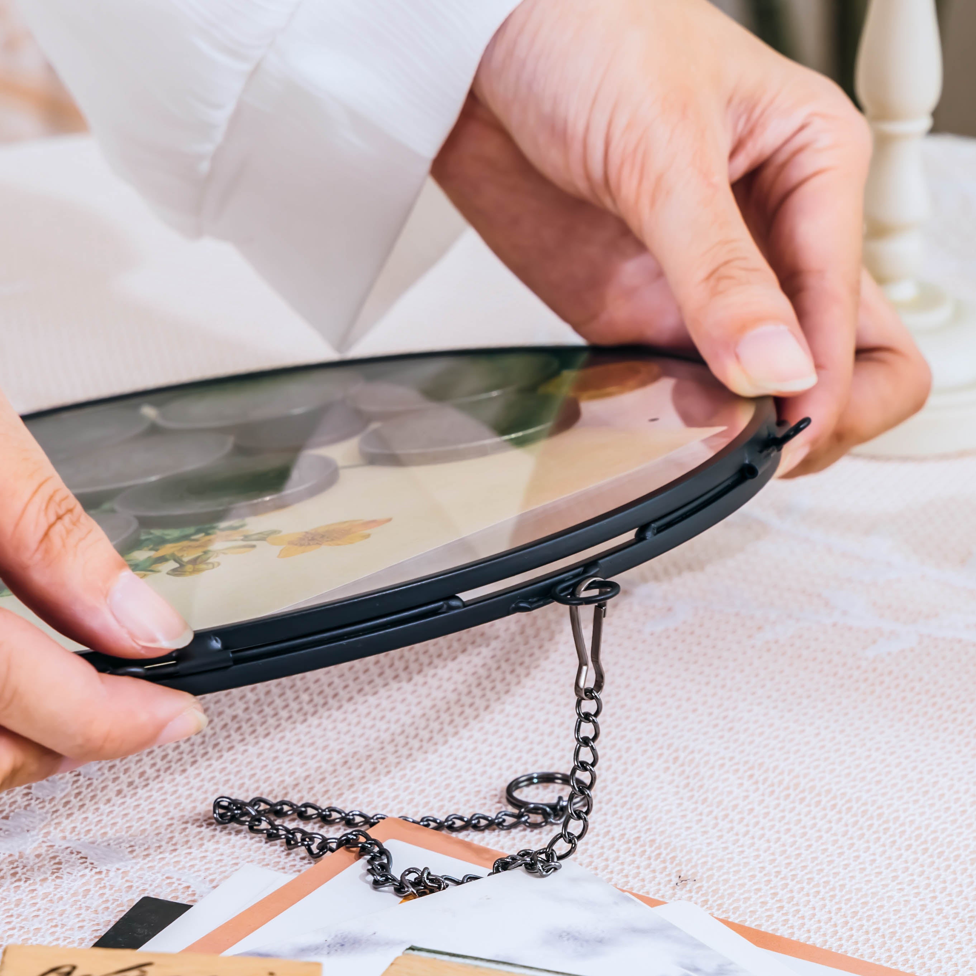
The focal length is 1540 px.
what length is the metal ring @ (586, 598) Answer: 0.014 meters or so.
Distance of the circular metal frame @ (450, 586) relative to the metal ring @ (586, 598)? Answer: Around 0.029 meters, point to point.
